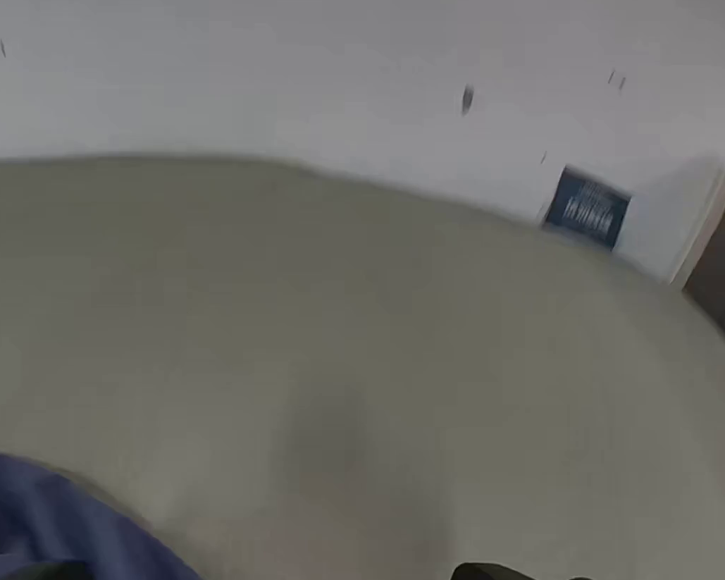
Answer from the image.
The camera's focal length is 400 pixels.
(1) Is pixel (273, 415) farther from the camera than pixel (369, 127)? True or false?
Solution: false
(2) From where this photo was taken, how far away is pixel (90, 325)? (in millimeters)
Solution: around 252 mm
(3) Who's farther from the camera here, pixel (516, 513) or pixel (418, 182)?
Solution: pixel (418, 182)
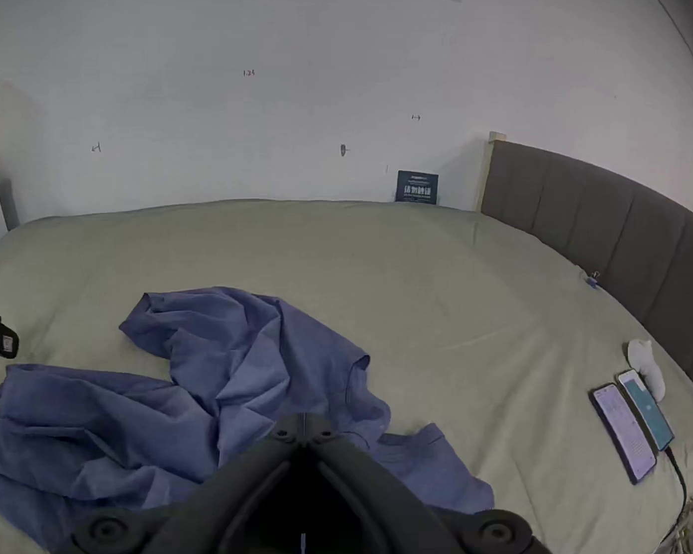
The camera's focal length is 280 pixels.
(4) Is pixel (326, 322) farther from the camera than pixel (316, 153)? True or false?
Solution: false
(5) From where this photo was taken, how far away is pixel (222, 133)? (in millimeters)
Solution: around 859 mm
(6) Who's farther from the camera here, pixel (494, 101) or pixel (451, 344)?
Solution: pixel (494, 101)
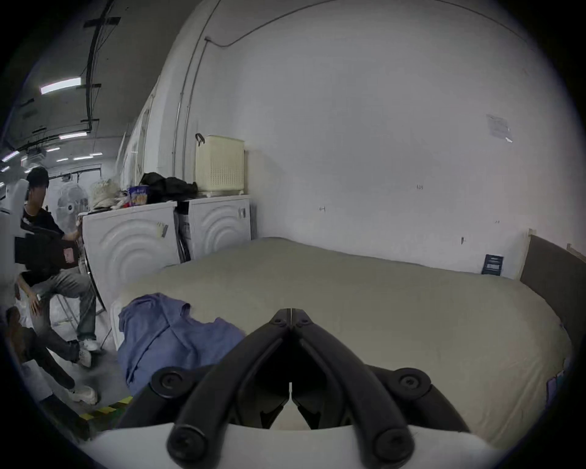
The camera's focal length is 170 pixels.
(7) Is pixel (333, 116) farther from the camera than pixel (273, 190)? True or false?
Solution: false
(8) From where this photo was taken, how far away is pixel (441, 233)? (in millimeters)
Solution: around 803 mm
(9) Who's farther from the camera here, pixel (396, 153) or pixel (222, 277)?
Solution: pixel (396, 153)
